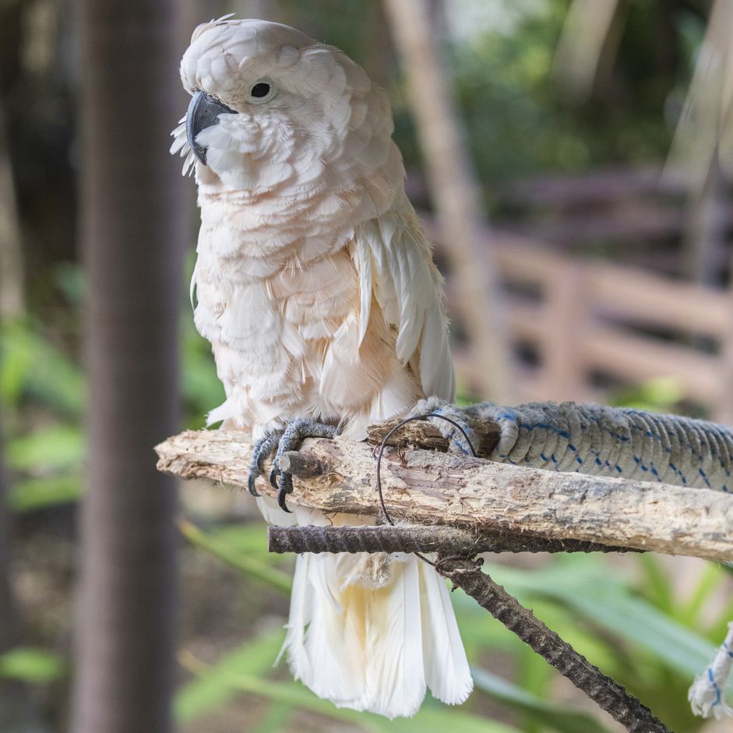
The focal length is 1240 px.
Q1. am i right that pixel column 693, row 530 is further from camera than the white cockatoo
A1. Nope.

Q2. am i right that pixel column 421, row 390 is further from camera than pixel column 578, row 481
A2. Yep.

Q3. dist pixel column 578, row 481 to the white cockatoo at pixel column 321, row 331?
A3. Pixel column 578, row 481 and the white cockatoo at pixel column 321, row 331 are 9.2 inches apart.

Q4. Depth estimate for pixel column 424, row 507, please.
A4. The z-distance from the camera to pixel column 424, row 507 is 27.5 inches.

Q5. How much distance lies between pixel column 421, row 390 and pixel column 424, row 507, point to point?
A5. In the real scene, pixel column 421, row 390 and pixel column 424, row 507 are separated by 5.9 inches, point to point.

